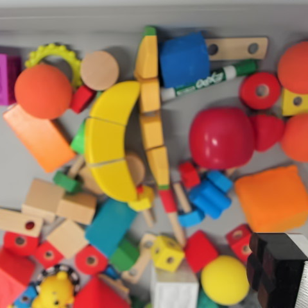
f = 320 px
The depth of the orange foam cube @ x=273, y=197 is 43 centimetres.
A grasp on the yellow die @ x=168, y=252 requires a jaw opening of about 5 centimetres.
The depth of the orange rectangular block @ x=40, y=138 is 40 centimetres.
